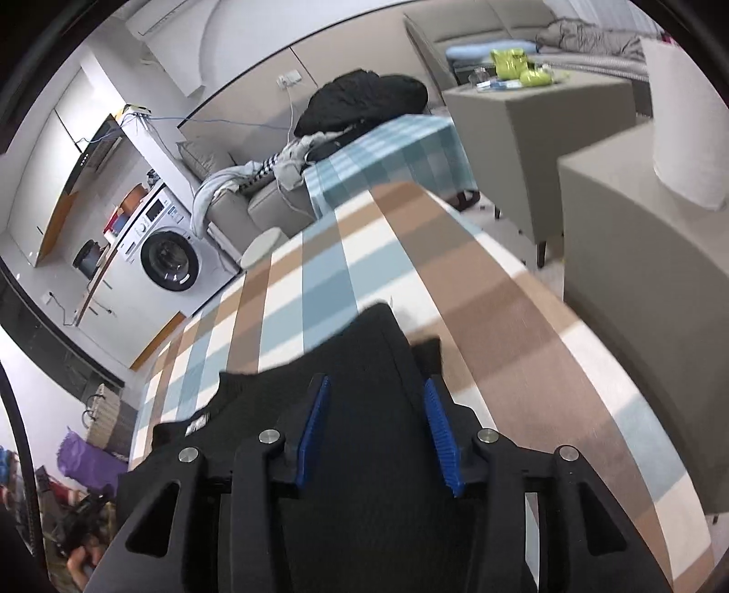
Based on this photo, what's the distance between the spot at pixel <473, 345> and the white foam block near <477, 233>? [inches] I can't spot any white foam block.
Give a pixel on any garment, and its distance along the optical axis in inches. <365, 365>, 8.9 in
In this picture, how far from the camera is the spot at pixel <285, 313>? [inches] 14.1 in.
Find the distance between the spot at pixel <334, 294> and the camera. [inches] 13.0 in.
